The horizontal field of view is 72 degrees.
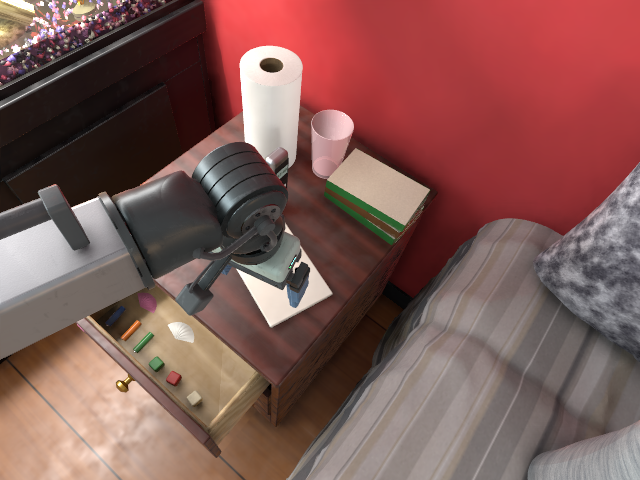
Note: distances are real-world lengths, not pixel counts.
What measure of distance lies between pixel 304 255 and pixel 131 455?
0.74 m

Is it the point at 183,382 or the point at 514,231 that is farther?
the point at 183,382

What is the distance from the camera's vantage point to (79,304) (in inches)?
12.67

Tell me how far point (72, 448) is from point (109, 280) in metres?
1.06

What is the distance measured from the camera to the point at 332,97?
1.01 m

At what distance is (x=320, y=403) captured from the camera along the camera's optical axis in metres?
1.24

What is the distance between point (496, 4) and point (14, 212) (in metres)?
0.68

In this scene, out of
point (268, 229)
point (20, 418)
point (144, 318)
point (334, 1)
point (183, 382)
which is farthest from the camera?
point (20, 418)

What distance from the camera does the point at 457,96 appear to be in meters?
0.80

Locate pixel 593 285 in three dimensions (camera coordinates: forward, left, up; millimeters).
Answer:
(679, -419, -70)

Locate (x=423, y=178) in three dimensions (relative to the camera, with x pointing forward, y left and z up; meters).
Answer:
(0.994, -0.232, 0.138)

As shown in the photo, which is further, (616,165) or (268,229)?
(616,165)

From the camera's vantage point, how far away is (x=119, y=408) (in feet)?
3.88

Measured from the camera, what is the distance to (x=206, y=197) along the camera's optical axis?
0.36 meters

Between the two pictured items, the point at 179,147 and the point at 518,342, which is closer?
the point at 518,342

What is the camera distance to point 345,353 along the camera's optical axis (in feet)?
4.34

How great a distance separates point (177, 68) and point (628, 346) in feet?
3.65

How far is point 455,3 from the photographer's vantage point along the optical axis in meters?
0.70

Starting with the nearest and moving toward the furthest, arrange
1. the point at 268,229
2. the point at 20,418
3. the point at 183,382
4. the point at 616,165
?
the point at 268,229 → the point at 616,165 → the point at 183,382 → the point at 20,418

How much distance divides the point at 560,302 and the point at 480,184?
10.89 inches

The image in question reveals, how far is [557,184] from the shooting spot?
792mm

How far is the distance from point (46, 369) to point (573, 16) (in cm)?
142.2

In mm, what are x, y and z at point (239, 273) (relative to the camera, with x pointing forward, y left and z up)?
(813, 148, -62)
